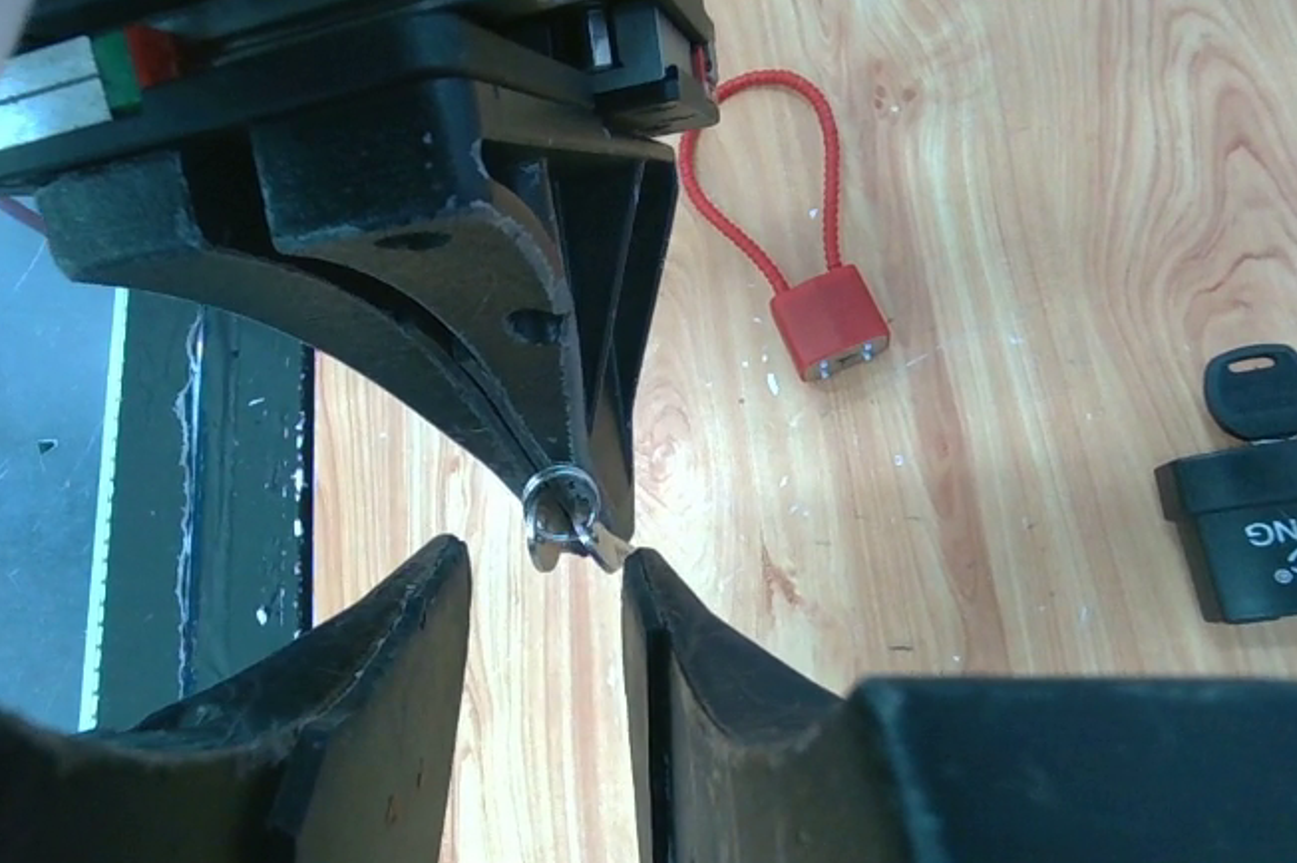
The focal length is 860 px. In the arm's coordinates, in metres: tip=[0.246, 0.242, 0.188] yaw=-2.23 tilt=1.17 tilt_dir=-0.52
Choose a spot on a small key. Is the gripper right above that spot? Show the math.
Small key: at (1262, 384)
Where the gripper would land: (721, 631)
Gap right in the image ≈ 0.168 m
Gap up in the image ≈ 0.063 m
Image right, in the arm's axes = (cos(yaw), sin(yaw)) = (cos(-2.23), sin(-2.23)) = (-0.612, -0.790)
Image up, in the arm's axes = (-sin(yaw), cos(yaw)) = (0.790, -0.612)
Move = gap right × image right + gap up × image up = 0.168 × (-0.612, -0.790) + 0.063 × (0.790, -0.612) = (-0.053, -0.171) m
Goal = tip + move = (0.246, 0.242) + (-0.053, -0.171) = (0.193, 0.071) m
Length of the move = √((-0.053)² + (-0.171)²) = 0.179 m
Lined up (within 0.02 m)? 0.179 ≥ 0.02, so no
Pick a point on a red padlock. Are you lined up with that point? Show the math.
Red padlock: at (834, 329)
Where the gripper would land: (721, 631)
Gap right in the image ≈ 0.050 m
Gap up in the image ≈ 0.101 m
Image right, in the arm's axes = (cos(yaw), sin(yaw)) = (cos(-2.23), sin(-2.23)) = (-0.612, -0.790)
Image up, in the arm's axes = (-sin(yaw), cos(yaw)) = (0.790, -0.612)
Move = gap right × image right + gap up × image up = 0.050 × (-0.612, -0.790) + 0.101 × (0.790, -0.612) = (0.049, -0.101) m
Goal = tip + move = (0.246, 0.242) + (0.049, -0.101) = (0.295, 0.141) m
Length of the move = √(0.049² + (-0.101)²) = 0.112 m
Lined up (within 0.02 m)? 0.112 ≥ 0.02, so no
